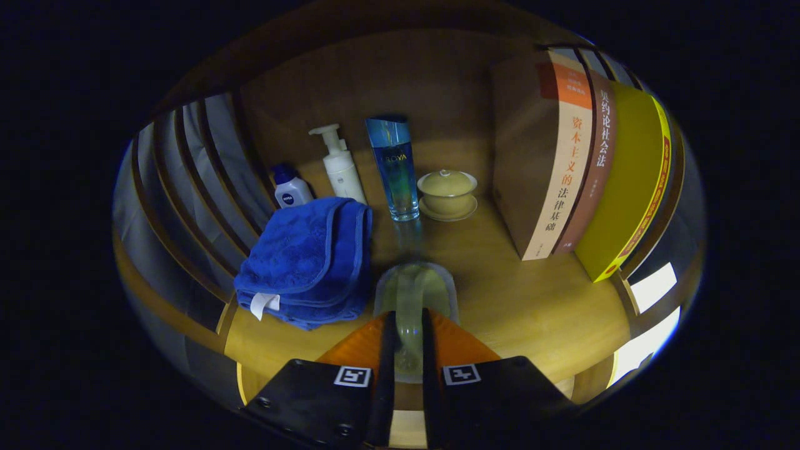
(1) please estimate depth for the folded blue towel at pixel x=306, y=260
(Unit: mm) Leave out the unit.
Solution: 188
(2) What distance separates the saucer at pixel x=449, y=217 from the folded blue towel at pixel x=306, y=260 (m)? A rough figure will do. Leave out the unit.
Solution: 0.20
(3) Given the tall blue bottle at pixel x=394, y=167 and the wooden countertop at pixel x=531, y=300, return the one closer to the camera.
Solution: wooden countertop
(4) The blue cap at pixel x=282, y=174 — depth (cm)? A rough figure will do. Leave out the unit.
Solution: 29
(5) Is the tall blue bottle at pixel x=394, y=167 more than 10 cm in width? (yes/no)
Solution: No.
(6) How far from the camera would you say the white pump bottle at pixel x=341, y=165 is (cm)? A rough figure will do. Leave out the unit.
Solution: 28
